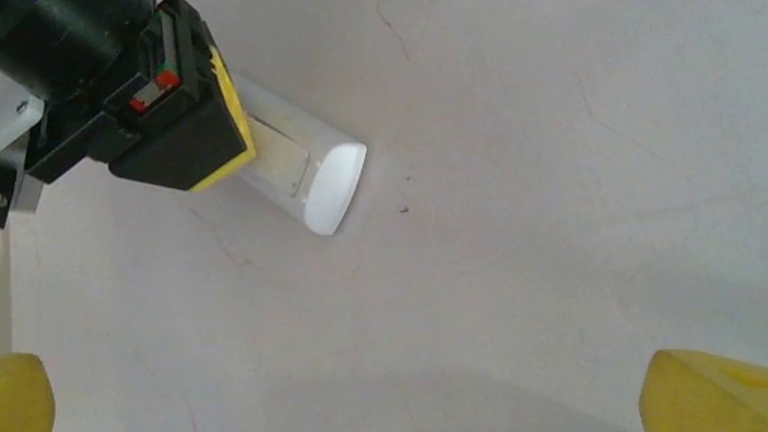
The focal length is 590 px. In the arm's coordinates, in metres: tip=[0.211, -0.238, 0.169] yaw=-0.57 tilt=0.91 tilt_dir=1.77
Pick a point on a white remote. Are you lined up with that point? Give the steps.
White remote: pixel (313, 181)
Going straight down, the gripper lands at: (642, 308)
Offset right in the image ≈ -0.135 m
Offset up in the image ≈ 0.055 m
Image right, in the arm's axes = (cos(yaw), sin(yaw)) = (cos(-0.57), sin(-0.57)) = (0.842, -0.540)
Image up, in the arm's axes = (-sin(yaw), cos(yaw)) = (0.540, 0.842)
Move = offset right × image right + offset up × image up = -0.135 × (0.842, -0.540) + 0.055 × (0.540, 0.842) = (-0.084, 0.119) m
New position = tip + move = (0.211, -0.238) + (-0.084, 0.119) = (0.127, -0.119) m
Distance to move = √((-0.084)² + 0.119²) = 0.146 m
Lined up (within 0.02 m)? 0.146 ≥ 0.02, so no
